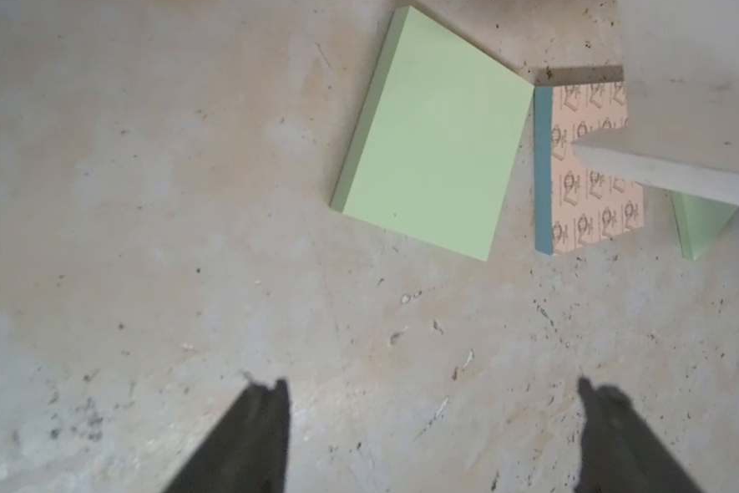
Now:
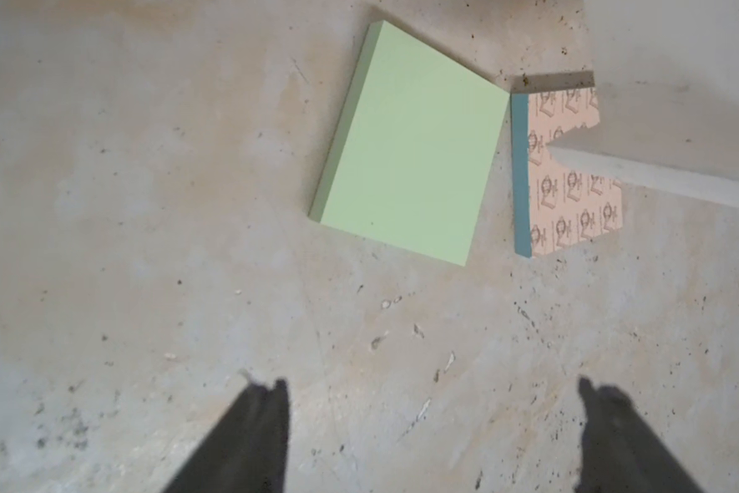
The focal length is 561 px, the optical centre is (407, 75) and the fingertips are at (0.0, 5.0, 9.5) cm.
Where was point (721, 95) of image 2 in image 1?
out of view
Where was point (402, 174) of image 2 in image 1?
[426, 165]
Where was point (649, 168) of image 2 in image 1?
[684, 169]
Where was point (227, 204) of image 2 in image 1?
[248, 191]
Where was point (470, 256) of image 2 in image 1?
[491, 252]
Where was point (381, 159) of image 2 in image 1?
[404, 149]
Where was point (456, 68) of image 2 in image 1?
[482, 57]
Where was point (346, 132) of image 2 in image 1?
[370, 121]
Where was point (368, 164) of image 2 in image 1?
[391, 154]
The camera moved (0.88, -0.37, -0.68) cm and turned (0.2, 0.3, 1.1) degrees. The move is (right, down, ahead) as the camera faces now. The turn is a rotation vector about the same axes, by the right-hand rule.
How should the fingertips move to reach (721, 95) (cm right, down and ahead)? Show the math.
Match in image 1: out of view, so can't triangulate
Estimated depth ≈ 15.1 cm
Right of the camera = (x - centre x) × depth / focal length = (721 - 407) × 15.1 / 561 = 8.5 cm
Down from the camera = (y - centre y) × depth / focal length = (95 - 75) × 15.1 / 561 = 0.5 cm
Offset = (right, down, depth) - fingertips = (8.5, 0.5, 15.1) - (0.0, 5.0, 9.5) = (8.5, -4.5, 5.6) cm
Between the fingers? no
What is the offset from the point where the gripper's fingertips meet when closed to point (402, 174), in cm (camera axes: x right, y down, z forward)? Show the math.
Match in image 1: (426, 165)
Lens distortion: small
With the camera's turn undone = (426, 165) rotated by (-0.2, -0.3, -1.1) degrees = (425, 167)
Parallax in x = 425 - 402 = 23 px
Pixels from centre = 425 - 407 = 18 px
Depth = (focal length × move right - pixels from centre × move ahead) / parallax = (561 × 0.88 - 18 × (-0.68)) / 23 = (493.68 - (-12.24)) / 23 = 505.92 / 23 = 22.0 cm
Right of the camera ≈ -0.2 cm
Down from the camera ≈ 3.6 cm
Offset = (right, down, depth) - fingertips = (-0.2, 3.6, 22.0) - (0.0, 5.0, 9.5) = (-0.2, -1.4, 12.5) cm
Between the fingers? no
